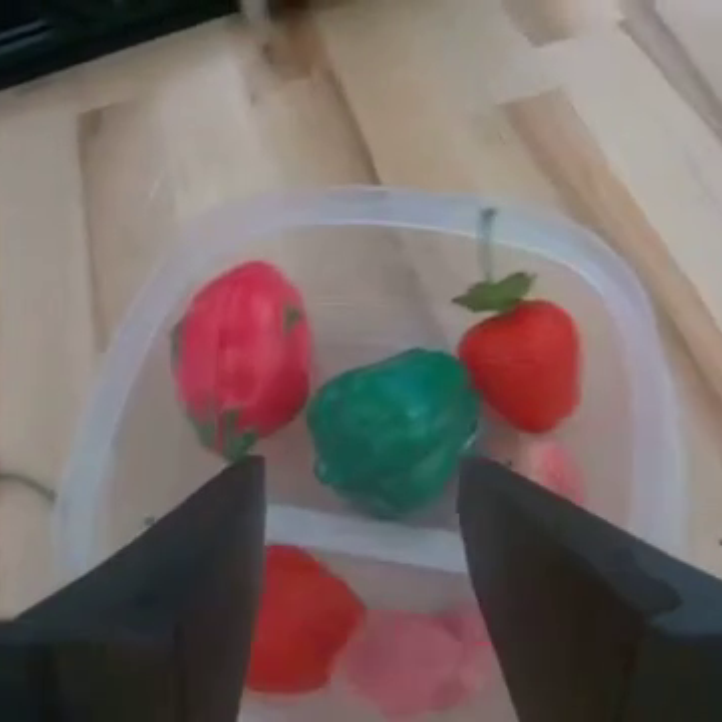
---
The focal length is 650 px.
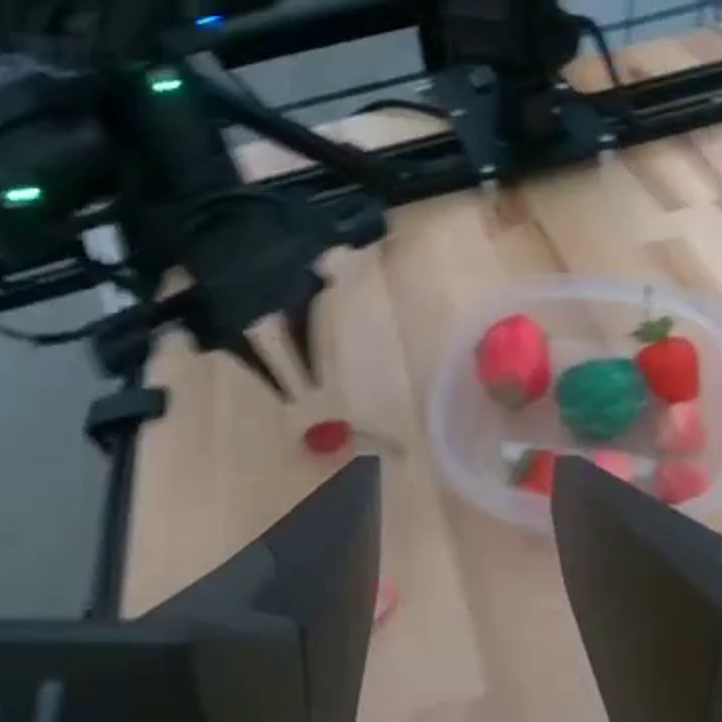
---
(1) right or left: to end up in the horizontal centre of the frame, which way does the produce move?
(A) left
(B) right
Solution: A
